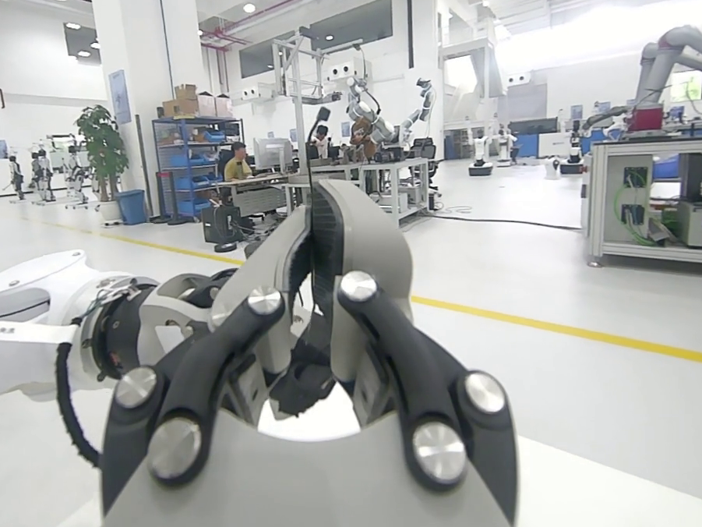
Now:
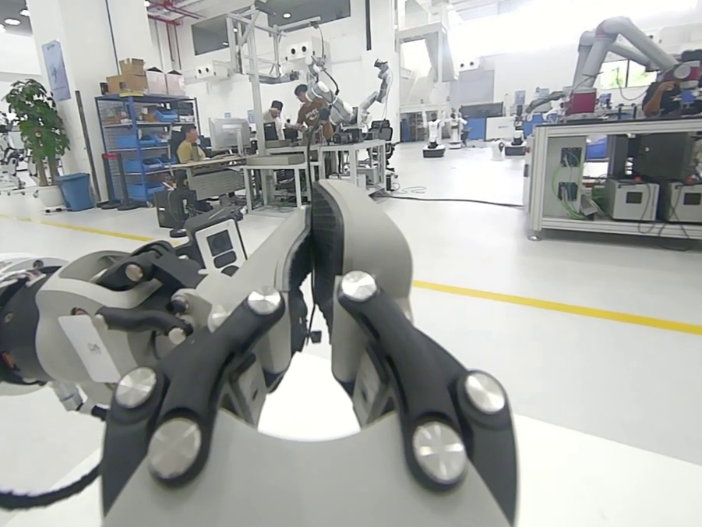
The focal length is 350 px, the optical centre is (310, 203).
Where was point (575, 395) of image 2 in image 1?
[643, 442]
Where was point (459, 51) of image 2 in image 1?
[507, 65]
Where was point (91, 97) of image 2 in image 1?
[149, 120]
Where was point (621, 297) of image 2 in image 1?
[699, 334]
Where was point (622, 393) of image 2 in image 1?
[699, 443]
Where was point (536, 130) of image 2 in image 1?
[594, 148]
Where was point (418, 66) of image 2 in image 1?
[462, 83]
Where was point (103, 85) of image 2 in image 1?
[159, 109]
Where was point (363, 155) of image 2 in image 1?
[405, 173]
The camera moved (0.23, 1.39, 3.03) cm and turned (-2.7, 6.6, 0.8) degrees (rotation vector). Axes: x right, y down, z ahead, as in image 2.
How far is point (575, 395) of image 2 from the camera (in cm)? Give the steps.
In image 1: (643, 442)
Lens distortion: small
Without the rotation = (643, 442) rotated by (2.7, -6.6, -0.8) degrees = (569, 394)
Disparity in x = 569 − 575 = -6 px, too small to triangulate
Depth ≈ 126.3 cm
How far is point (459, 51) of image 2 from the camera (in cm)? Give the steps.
In image 1: (507, 65)
Lens distortion: small
Without the rotation = (507, 65) rotated by (2.7, -6.6, -0.8) degrees = (458, 51)
Disparity in x = 458 − 459 = -1 px, too small to triangulate
Depth ≈ 699.6 cm
